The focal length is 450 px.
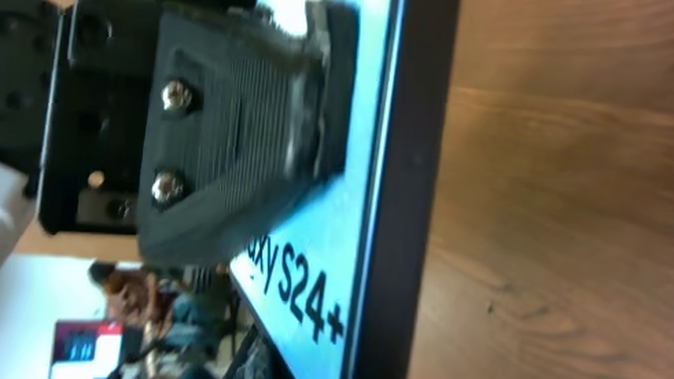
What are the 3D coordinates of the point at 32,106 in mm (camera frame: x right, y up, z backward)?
(-117, 32, -160)

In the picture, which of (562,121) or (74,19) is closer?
(74,19)

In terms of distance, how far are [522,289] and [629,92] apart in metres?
0.17

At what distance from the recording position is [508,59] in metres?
0.42

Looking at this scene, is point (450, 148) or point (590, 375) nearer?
point (590, 375)

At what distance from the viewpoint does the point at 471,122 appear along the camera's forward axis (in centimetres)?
45.4

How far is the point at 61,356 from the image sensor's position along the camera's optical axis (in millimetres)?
2450

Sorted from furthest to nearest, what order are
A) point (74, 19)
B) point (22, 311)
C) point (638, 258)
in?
point (22, 311) > point (638, 258) > point (74, 19)

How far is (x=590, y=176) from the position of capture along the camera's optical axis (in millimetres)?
339

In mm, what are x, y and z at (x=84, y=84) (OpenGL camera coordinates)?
(-66, 28, -111)

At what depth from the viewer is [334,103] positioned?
0.213 ft

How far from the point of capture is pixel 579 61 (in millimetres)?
356

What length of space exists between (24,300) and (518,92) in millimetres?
4046

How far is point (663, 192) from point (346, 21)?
1.017 ft

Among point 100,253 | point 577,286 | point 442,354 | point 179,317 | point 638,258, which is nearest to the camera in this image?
point 638,258

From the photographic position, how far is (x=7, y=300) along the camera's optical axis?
10.832 feet

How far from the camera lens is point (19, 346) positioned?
124.83 inches

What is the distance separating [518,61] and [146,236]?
0.40 m

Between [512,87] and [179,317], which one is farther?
[179,317]

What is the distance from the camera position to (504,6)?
431mm

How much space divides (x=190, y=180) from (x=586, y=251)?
330 mm

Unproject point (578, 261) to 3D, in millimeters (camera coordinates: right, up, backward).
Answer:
(177, -53, -341)

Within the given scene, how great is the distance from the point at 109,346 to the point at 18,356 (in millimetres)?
1195
